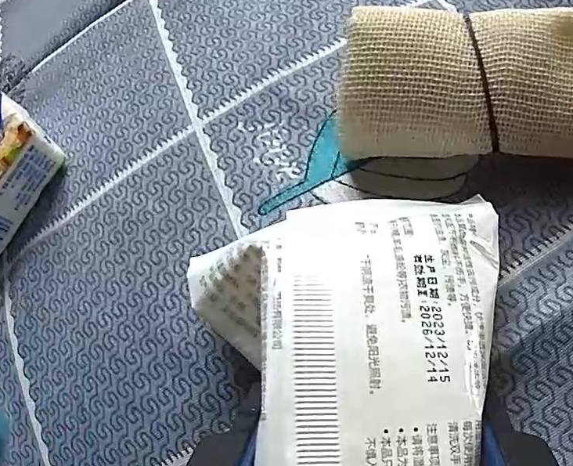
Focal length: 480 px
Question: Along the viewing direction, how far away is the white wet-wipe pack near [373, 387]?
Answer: roughly 0.091 meters

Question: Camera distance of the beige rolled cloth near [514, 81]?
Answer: roughly 0.117 meters

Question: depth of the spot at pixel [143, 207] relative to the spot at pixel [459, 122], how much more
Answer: roughly 0.047 meters

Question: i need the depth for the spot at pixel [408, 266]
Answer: roughly 0.103 meters

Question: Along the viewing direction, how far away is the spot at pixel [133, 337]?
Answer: roughly 0.155 meters

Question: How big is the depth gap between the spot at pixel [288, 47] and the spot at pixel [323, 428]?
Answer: roughly 0.090 meters

